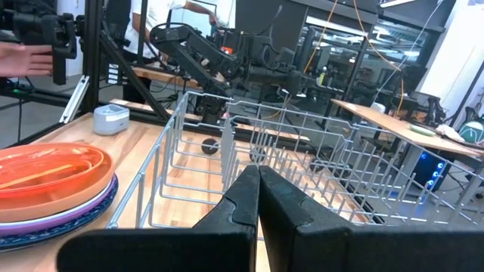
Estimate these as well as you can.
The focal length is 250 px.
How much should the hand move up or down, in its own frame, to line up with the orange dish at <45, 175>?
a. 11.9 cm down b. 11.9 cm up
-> a
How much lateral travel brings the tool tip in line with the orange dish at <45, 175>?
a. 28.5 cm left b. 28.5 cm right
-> a
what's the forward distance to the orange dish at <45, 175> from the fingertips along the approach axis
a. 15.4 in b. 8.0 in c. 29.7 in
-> b
